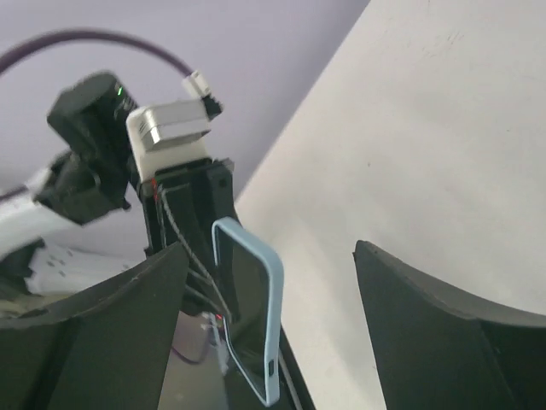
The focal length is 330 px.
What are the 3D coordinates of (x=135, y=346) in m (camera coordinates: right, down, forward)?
(-0.040, 0.039, 0.094)

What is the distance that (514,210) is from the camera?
31.4 centimetres

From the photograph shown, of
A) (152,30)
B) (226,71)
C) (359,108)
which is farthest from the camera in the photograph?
(226,71)

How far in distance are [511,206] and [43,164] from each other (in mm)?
830

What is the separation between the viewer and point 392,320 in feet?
0.342

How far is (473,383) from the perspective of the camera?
64 mm

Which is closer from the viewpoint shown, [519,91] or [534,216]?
[534,216]

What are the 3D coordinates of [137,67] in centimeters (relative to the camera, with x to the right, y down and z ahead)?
(-27.6, -28.8, 66.8)

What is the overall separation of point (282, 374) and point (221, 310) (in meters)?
0.254

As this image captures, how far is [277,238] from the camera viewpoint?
60.4 cm

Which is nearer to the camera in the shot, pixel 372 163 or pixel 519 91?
pixel 519 91

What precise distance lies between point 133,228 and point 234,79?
0.450m

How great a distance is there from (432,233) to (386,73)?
11.42 inches

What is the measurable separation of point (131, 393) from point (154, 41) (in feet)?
2.318

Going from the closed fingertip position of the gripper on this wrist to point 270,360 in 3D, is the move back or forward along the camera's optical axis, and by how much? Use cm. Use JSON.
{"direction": "forward", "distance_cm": 9.1}

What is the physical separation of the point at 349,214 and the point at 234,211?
247 mm

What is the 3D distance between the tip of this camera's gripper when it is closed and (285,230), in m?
0.446

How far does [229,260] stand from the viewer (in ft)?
0.817

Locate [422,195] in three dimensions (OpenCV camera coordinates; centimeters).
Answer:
(17.9, -1.7, 39.9)

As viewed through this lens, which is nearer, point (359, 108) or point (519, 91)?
point (519, 91)

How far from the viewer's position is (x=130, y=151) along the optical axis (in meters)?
0.303

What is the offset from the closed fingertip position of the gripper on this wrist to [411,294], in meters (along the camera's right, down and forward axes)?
(0.039, 0.005, -0.059)

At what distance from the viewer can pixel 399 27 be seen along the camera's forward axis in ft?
1.790

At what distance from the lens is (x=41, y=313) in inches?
2.97

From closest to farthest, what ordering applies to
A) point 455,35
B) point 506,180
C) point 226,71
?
point 506,180 < point 455,35 < point 226,71

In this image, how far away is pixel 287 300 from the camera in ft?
1.718

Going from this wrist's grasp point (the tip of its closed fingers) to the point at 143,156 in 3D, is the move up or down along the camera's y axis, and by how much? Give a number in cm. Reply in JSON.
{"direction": "up", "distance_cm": 5.7}
